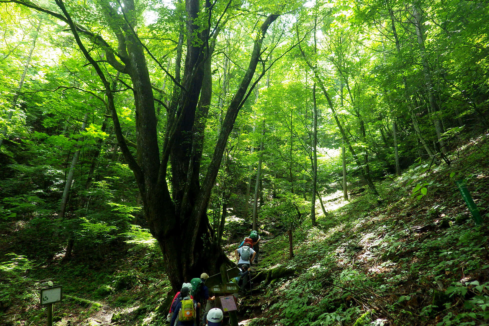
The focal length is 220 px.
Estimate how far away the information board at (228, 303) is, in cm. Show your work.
Endpoints: (226, 296), (230, 311)
True size ≈ 26.5 cm
Apparent size = sqrt((230 - 226)^2 + (311 - 296)^2) = 16 px
Distance = focal length * true size / apparent size = 220 * 26.5 / 16 = 364.4 cm
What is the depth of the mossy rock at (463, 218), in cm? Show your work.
Endpoints: (454, 223), (468, 214)
True size ≈ 27.6 cm
Apparent size = sqrt((468 - 454)^2 + (223 - 214)^2) = 17 px
Distance = focal length * true size / apparent size = 220 * 27.6 / 17 = 357.2 cm
